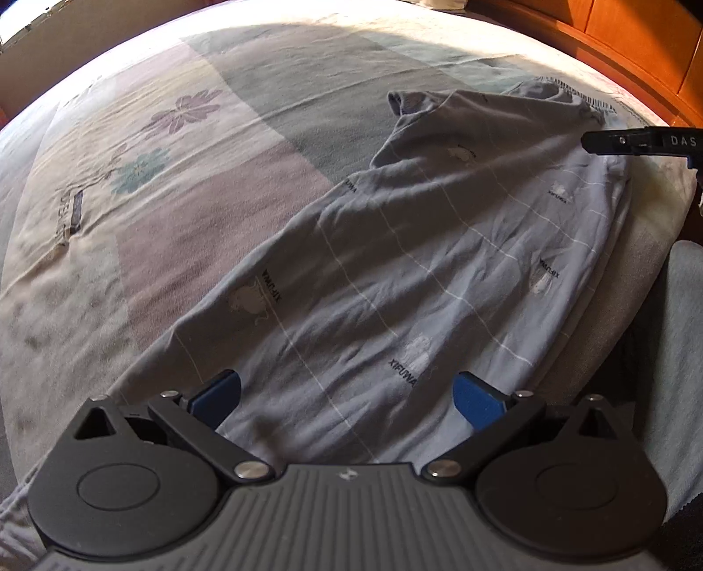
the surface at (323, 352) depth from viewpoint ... 16 centimetres
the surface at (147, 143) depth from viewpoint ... 29 centimetres
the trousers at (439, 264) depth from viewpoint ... 19 centimetres
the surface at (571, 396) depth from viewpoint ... 16 centimetres
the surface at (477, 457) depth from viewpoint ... 6 centimetres
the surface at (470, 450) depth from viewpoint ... 7 centimetres
